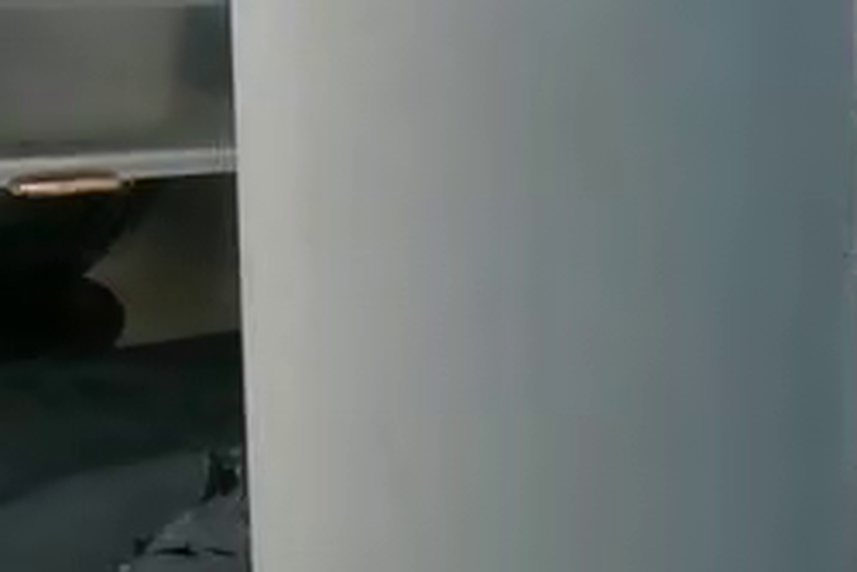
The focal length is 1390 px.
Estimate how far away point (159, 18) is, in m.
0.83
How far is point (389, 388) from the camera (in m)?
0.06
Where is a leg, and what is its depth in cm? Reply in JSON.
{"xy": [543, 395], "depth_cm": 6.2}
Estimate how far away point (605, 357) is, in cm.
6.2
